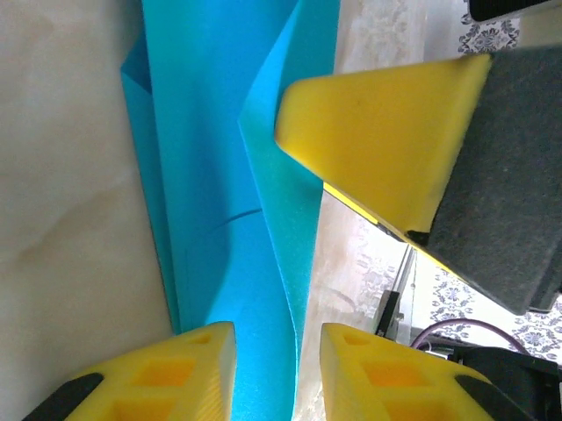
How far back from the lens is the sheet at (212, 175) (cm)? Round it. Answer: 8cm.
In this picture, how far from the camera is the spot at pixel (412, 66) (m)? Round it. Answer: 0.06m.
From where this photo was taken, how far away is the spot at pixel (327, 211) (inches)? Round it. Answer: 7in.
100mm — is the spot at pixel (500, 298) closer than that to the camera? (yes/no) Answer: Yes.
